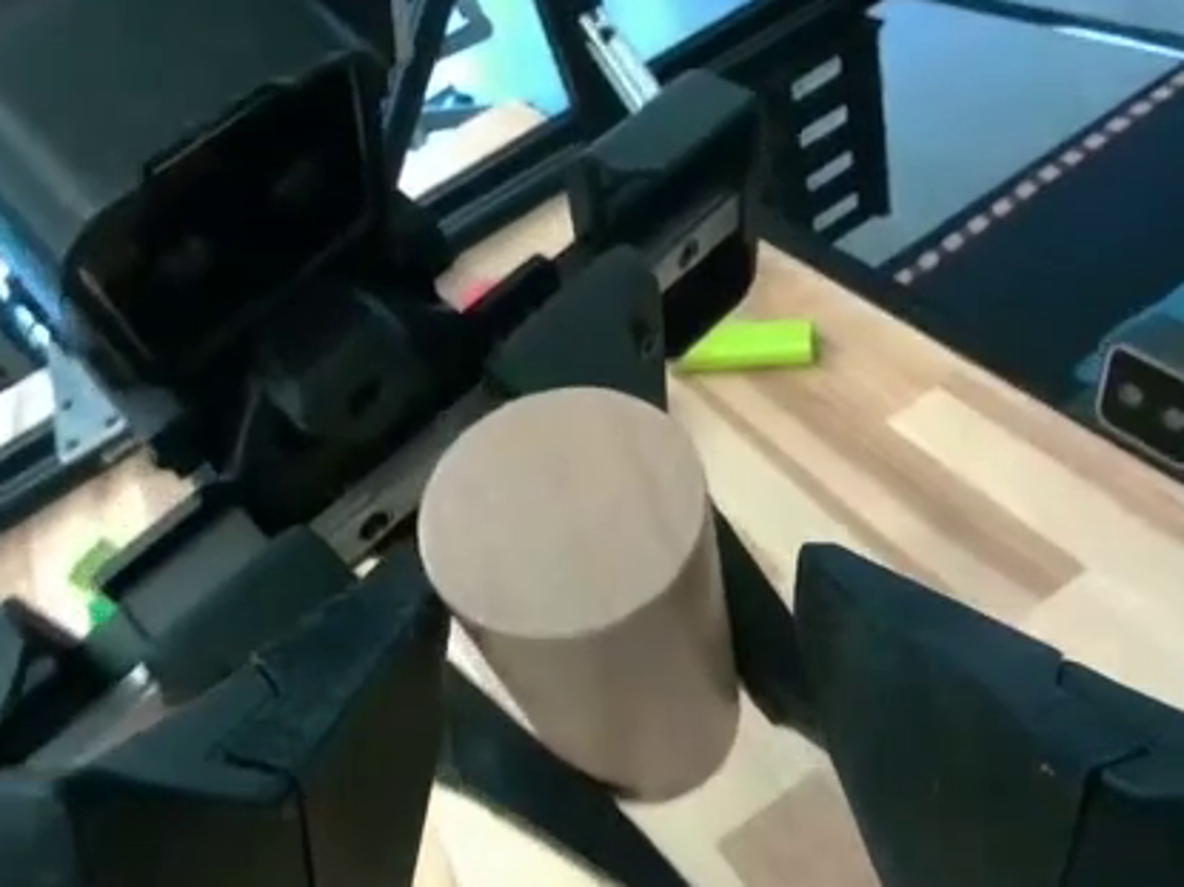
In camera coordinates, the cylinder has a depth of 3.5 in.
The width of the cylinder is 1.1 in.
